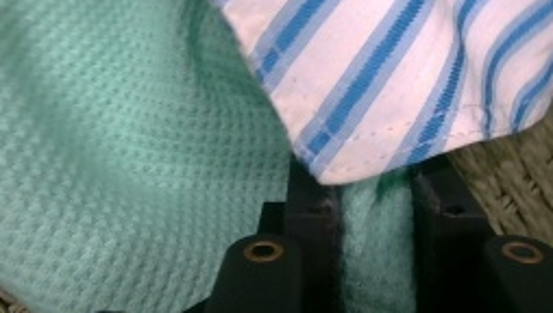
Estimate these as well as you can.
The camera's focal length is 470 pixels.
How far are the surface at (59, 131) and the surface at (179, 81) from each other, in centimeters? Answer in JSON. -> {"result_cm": 2.5}
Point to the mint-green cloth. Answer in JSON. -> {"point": [79, 138]}
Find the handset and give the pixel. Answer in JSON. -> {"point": null}
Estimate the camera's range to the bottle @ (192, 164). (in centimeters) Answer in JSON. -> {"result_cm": null}
